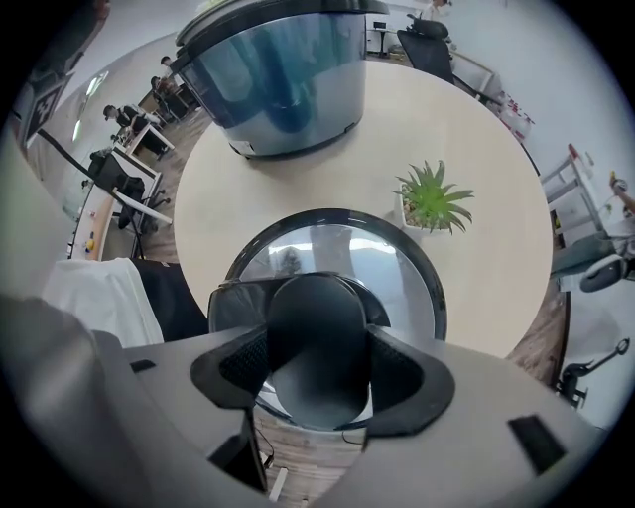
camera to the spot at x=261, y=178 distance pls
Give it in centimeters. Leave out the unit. 22.3
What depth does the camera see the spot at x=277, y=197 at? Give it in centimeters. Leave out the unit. 20.9
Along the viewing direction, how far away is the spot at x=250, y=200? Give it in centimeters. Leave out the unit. 21.6
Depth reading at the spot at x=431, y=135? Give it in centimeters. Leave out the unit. 19.9
